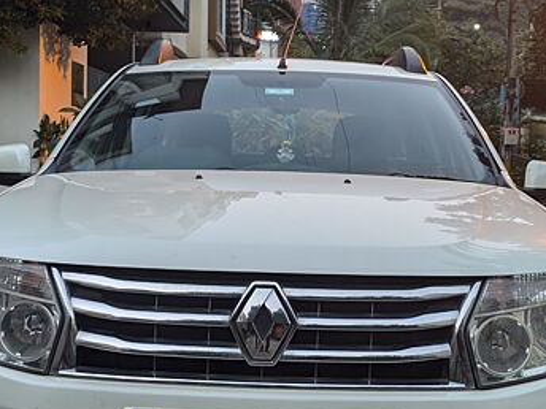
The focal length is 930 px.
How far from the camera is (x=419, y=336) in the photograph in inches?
86.8

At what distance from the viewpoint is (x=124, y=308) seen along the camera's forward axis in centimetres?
221

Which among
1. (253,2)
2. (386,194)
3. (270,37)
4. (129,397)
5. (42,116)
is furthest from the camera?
(253,2)

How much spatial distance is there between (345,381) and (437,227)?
53 centimetres

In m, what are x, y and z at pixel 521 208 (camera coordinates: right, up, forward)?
(0.78, -0.01, 2.92)

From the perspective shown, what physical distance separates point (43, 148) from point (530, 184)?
5.26 meters

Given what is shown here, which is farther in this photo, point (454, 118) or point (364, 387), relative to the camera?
point (454, 118)

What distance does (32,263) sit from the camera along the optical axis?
2249mm

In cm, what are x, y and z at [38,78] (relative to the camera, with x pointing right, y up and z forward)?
(-208, 112, 829)

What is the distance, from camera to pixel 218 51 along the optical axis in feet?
80.8

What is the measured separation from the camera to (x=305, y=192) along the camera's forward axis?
2.79 meters

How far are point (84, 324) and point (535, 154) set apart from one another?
81.2ft

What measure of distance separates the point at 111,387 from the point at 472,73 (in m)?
35.2

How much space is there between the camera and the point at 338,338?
7.19ft

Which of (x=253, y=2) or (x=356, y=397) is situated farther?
(x=253, y=2)

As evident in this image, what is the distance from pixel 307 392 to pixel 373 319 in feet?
0.77

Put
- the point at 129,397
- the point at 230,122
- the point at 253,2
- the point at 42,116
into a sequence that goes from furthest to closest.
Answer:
the point at 253,2, the point at 42,116, the point at 230,122, the point at 129,397

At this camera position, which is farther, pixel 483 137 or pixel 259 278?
pixel 483 137

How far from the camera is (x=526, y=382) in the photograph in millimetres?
2202

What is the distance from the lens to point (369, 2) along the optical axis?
2237cm

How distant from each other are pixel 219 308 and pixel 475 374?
0.62 metres

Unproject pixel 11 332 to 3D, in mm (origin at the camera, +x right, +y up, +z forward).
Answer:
(-627, -307, 2251)

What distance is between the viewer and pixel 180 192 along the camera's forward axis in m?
2.78
